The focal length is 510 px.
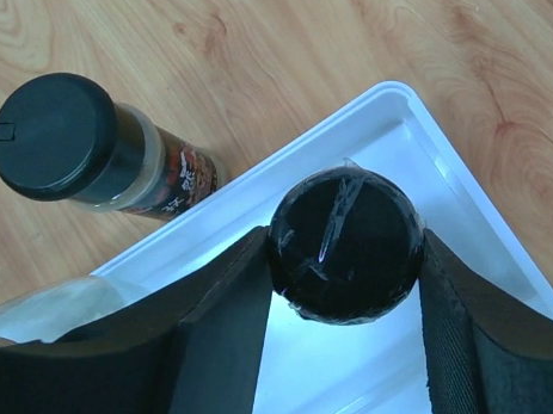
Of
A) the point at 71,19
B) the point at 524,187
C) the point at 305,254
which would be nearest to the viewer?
the point at 305,254

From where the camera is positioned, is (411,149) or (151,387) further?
(411,149)

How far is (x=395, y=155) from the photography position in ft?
0.785

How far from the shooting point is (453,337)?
0.231 ft

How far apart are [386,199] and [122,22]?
22.4 cm

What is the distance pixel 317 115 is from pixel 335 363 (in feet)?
0.389

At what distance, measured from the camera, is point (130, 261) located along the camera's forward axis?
0.234m

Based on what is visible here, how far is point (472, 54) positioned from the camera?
23.8 cm

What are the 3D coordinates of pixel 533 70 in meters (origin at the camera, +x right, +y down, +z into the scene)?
(0.124, -0.066, 0.229)

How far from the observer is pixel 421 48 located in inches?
9.69

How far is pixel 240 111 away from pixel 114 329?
19.8 cm

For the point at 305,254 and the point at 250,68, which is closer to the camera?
the point at 305,254

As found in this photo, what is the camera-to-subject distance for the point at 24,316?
194 mm

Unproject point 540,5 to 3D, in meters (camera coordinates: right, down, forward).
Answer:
(0.131, -0.101, 0.232)

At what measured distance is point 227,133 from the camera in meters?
0.268

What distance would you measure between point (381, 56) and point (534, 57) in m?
0.075

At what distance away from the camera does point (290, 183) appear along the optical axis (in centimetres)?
24.5

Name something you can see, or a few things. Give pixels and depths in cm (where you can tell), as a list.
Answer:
- white divided tray (423, 134)
- small dark shaker (345, 266): 12.8 cm
